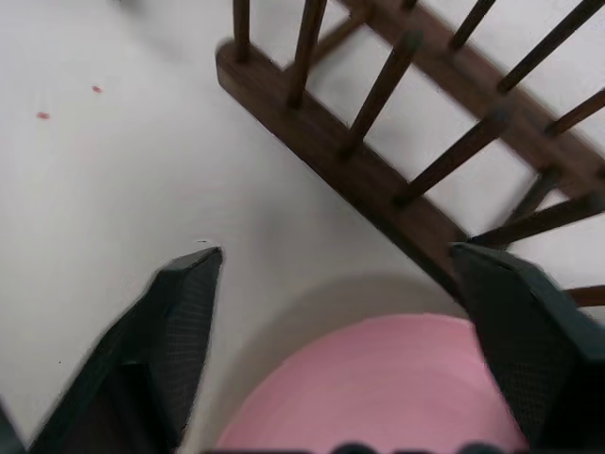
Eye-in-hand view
<question>Let me know the depth of the spot at (339,214).</question>
<answer>7.8in.</answer>
<question>What's the distance to the spot at (226,111) from the camera position?</question>
<answer>7.9in.</answer>
<question>Looking at this photo, would you say the spot at (273,392) is nearer to the camera than the spot at (494,96)? True or false?</question>
<answer>True.</answer>
<question>Does the spot at (67,309) sit beyond the 3in mark from the camera? True or false?</question>
<answer>True.</answer>
<question>Tell me the distance from the viewpoint to the spot at (155,151).</question>
<answer>7.5in.</answer>
<question>The spot at (454,29) — depth?</question>
<answer>9.1in.</answer>
<question>Kindly provide the distance between the spot at (67,309) and the spot at (155,151).</question>
<answer>3.3in.</answer>
